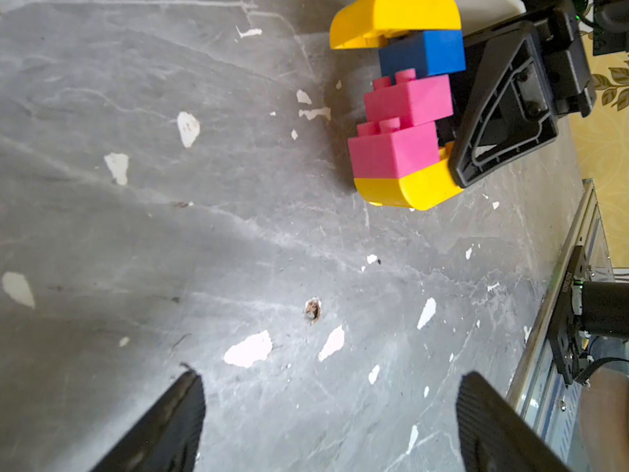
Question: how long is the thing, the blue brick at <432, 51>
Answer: It's 4.0 cm long.

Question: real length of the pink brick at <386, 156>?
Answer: 4.2 cm.

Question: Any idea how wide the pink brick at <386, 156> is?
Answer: It's about 2.0 cm across.

